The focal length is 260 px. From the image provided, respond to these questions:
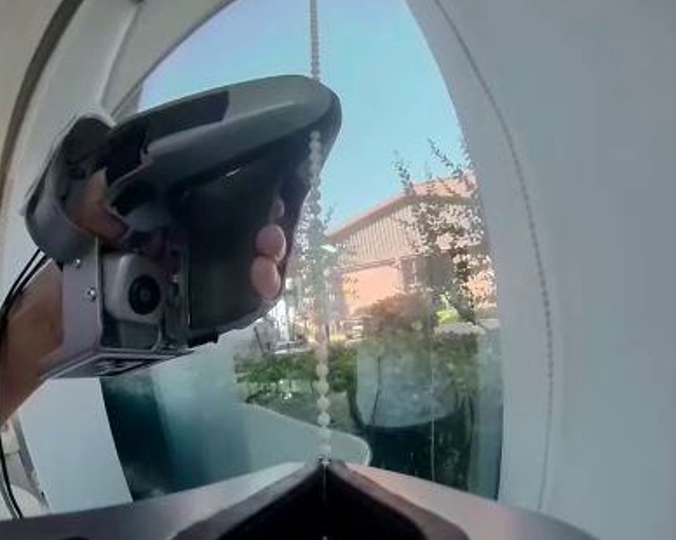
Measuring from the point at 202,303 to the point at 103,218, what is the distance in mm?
73

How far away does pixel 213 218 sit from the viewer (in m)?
0.135

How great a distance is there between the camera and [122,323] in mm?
110

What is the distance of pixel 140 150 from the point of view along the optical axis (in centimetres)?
11.0

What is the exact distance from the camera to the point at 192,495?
0.043 metres

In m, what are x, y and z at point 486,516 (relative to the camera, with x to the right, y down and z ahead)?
(0.034, 0.051, 0.037)

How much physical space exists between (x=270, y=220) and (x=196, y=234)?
4.2cm

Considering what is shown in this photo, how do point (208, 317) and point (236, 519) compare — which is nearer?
point (236, 519)

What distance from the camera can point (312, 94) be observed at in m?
0.119

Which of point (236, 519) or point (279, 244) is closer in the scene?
point (236, 519)

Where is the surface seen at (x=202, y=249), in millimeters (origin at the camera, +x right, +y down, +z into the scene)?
(-72, -13, 134)

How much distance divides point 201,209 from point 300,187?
2.17 inches

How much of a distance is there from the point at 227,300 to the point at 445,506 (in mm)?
130

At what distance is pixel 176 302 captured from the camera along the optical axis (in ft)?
0.427

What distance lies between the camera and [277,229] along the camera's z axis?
0.443 feet

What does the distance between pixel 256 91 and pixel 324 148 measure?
0.043 m

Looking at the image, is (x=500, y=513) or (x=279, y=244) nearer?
(x=500, y=513)

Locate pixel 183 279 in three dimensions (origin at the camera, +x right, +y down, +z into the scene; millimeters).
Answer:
(-84, 3, 132)

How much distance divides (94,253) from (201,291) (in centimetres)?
6.1

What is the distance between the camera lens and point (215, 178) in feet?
0.414

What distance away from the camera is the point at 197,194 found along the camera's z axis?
0.137 m
